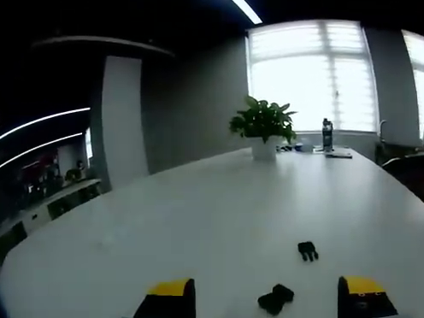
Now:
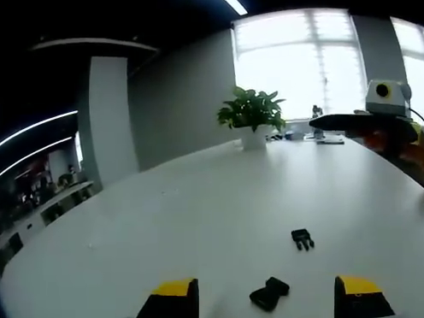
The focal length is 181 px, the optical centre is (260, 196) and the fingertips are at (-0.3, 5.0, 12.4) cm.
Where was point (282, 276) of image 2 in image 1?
[287, 284]
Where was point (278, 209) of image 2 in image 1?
[285, 220]
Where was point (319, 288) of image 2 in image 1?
[322, 295]
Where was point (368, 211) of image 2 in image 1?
[372, 226]
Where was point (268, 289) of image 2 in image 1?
[274, 294]
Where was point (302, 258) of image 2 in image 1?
[307, 268]
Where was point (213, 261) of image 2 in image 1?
[221, 267]
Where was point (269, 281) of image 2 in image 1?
[276, 288]
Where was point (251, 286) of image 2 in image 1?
[258, 292]
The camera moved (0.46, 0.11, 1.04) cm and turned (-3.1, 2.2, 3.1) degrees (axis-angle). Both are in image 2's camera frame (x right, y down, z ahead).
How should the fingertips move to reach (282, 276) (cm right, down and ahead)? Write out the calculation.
Match in image 1: (287, 284)
Lens distortion: too large to triangulate
Depth ≈ 15.7 cm
Right of the camera ≈ 2.0 cm
Down from the camera ≈ 7.5 cm
From the fingertips = (right, down, depth) - fingertips = (2.0, 7.5, 15.7) - (-0.3, 5.0, 12.4) = (2.3, 2.5, 3.3) cm
Between the fingers? no
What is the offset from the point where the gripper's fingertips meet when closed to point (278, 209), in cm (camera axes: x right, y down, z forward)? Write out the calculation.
Match in image 1: (285, 220)
Lens distortion: small
Corrected for the turn = (285, 220) rotated by (3.1, -2.2, -3.1) degrees = (279, 209)
Parallax in x = 279 - 278 = 1 px, too small to triangulate
Depth ≈ 28.3 cm
Right of the camera = (x - centre x) * depth / focal length = (278 - 260) * 28.3 / 181 = 2.8 cm
Down from the camera = (y - centre y) * depth / focal length = (209 - 196) * 28.3 / 181 = 2.0 cm
From the fingertips = (right, down, depth) - fingertips = (2.8, 2.0, 28.3) - (-0.3, 5.0, 12.4) = (3.1, -3.0, 15.9) cm
Between the fingers? no
